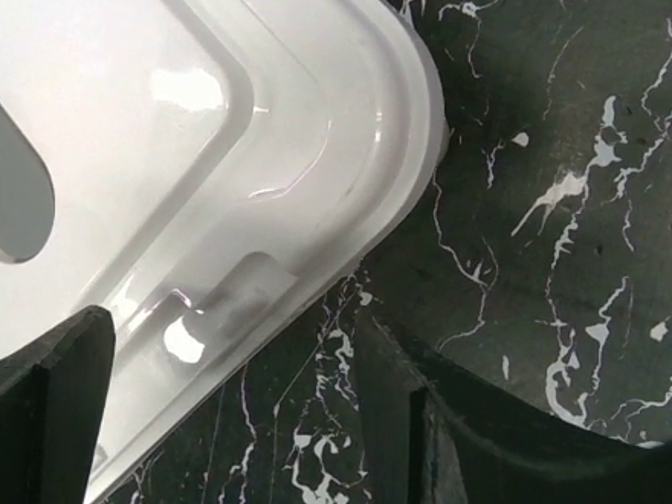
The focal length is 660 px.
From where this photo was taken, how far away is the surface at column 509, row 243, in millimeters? Roughly 284 mm.
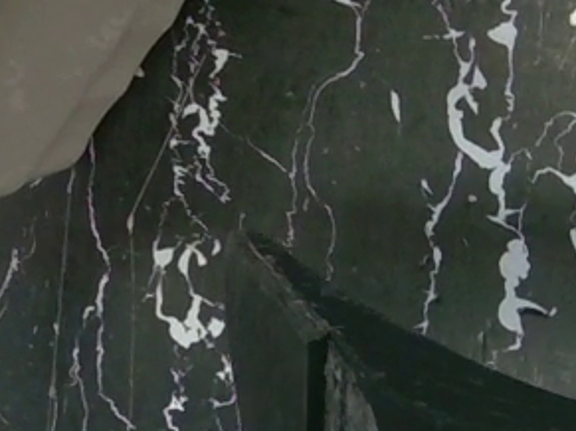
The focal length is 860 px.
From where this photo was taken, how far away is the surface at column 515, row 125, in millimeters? Roughly 284 mm.
